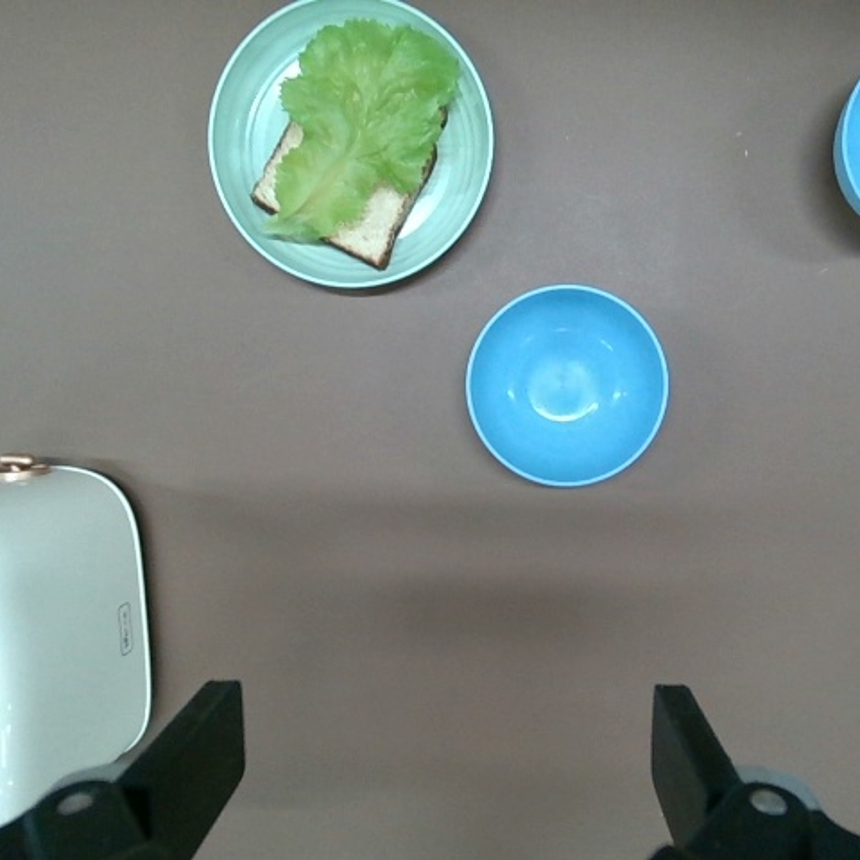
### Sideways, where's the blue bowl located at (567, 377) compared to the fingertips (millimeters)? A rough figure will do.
right: 62mm

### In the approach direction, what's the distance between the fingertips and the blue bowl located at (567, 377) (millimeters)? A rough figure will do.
352mm

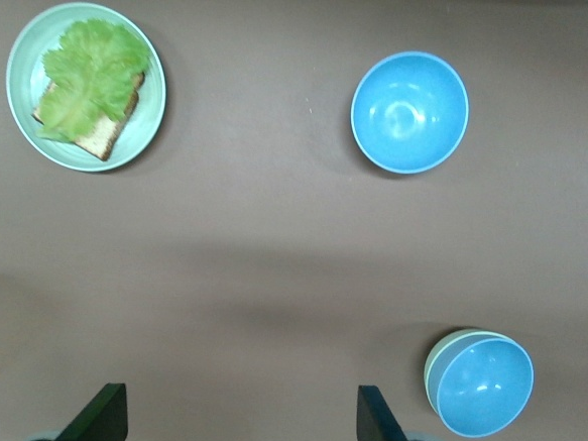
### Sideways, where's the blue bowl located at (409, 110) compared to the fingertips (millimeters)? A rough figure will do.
right: 188mm

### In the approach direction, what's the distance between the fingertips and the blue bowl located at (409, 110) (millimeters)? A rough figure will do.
346mm

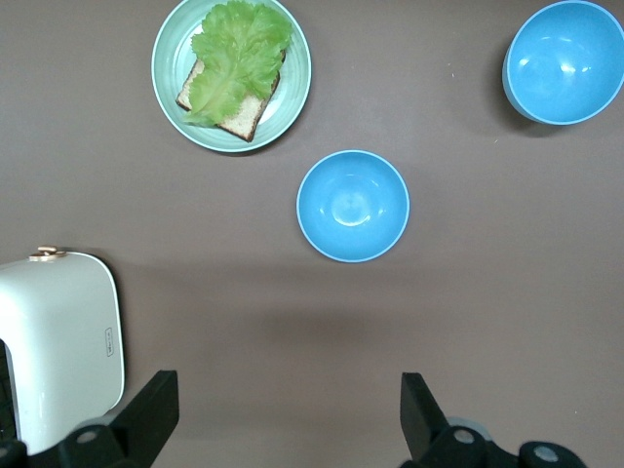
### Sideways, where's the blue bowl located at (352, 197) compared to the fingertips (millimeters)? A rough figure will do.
right: 59mm

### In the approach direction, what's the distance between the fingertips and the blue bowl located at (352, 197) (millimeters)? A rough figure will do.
340mm

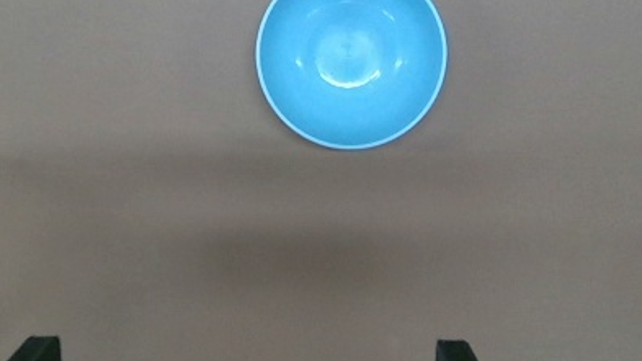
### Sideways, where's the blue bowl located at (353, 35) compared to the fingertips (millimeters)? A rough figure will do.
right: 58mm

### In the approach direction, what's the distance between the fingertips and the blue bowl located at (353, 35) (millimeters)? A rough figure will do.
336mm

